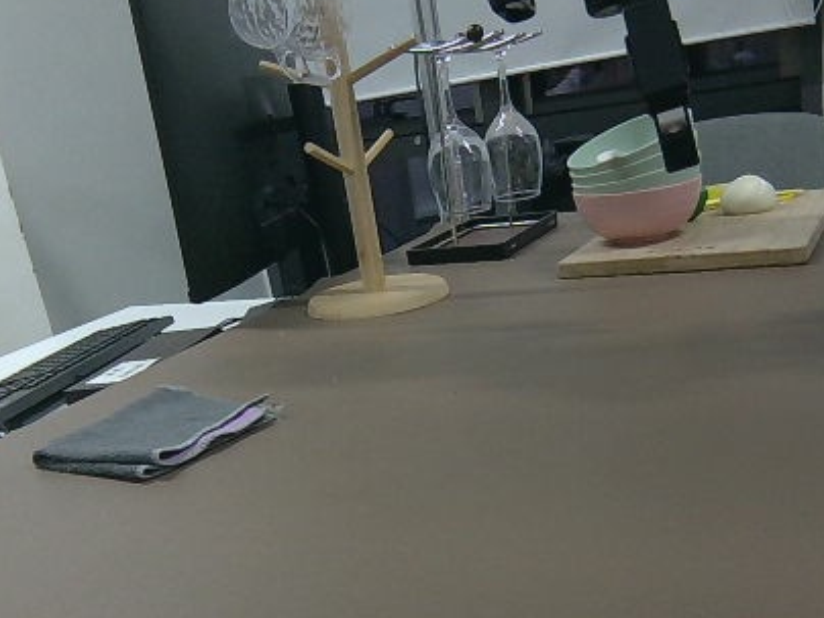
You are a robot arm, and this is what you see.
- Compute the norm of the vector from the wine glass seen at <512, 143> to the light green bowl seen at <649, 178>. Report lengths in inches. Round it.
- Approximately 13 in.
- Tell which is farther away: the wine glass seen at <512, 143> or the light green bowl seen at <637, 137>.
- The wine glass.
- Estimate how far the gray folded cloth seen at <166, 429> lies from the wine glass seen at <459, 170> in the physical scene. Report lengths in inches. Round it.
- Approximately 25 in.
